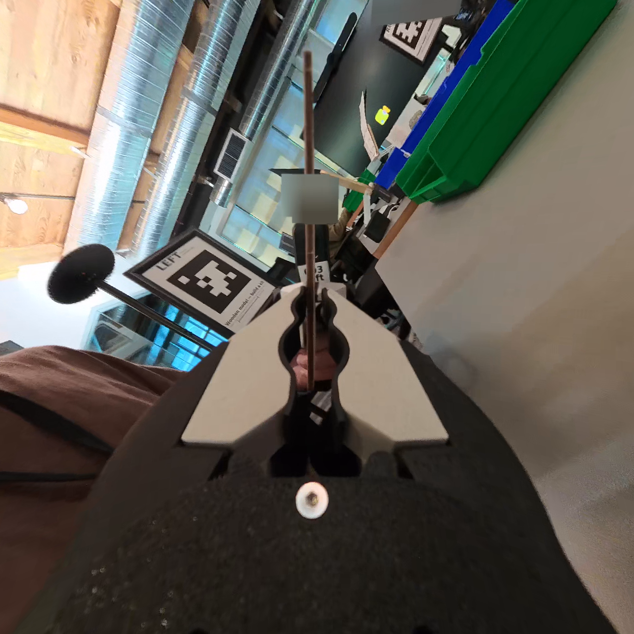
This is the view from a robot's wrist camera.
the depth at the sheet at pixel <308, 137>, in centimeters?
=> about 13.3 cm
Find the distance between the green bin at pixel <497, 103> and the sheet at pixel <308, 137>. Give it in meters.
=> about 0.420 m
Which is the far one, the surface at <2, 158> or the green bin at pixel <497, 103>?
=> the surface at <2, 158>
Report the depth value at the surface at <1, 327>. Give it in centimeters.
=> about 264.7 cm
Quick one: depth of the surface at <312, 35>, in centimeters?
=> about 399.1 cm
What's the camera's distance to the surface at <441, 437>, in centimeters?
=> about 6.4 cm
